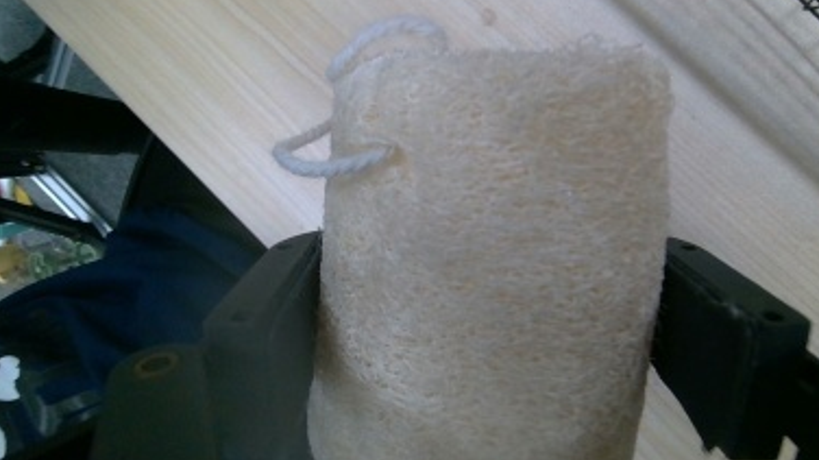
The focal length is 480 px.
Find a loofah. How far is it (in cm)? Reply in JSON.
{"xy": [493, 236], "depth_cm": 6.6}
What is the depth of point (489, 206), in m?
0.07
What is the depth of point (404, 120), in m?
0.07
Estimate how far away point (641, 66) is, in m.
0.06
